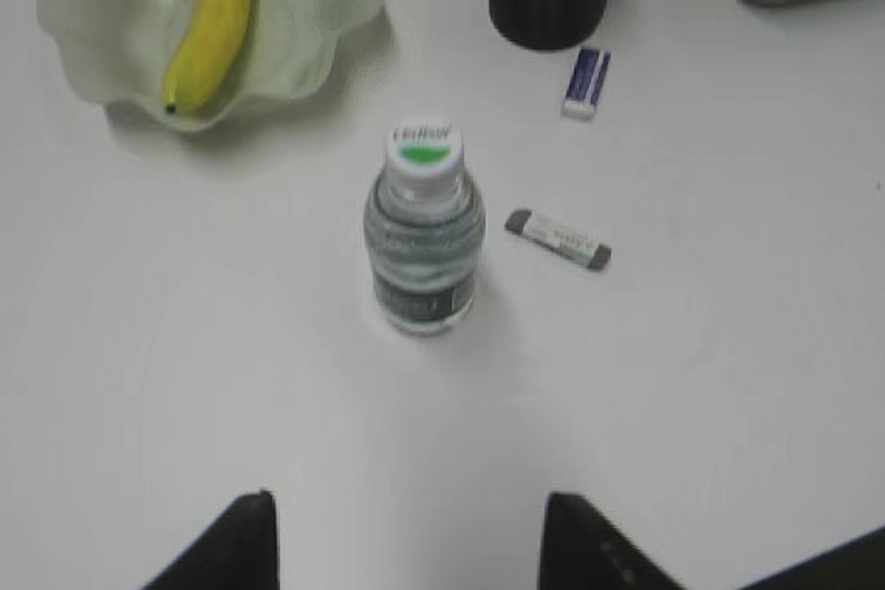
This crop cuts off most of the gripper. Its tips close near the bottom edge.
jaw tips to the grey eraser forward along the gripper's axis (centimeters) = 34.8
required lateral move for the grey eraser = right
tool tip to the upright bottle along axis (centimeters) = 22.0
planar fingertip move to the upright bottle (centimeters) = right by 1.1, up by 0.4
